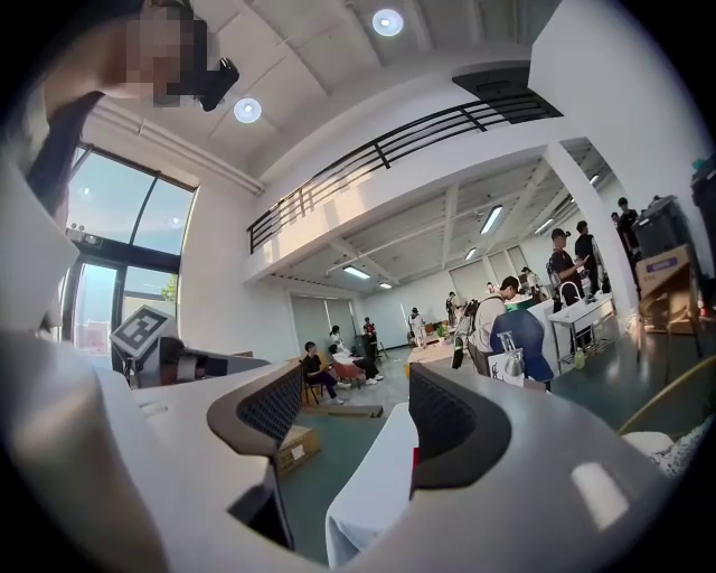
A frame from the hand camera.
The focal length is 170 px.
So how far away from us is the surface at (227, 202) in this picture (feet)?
9.6 feet.

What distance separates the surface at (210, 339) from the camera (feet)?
7.0 feet.

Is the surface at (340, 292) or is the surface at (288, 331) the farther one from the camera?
The surface at (340, 292).

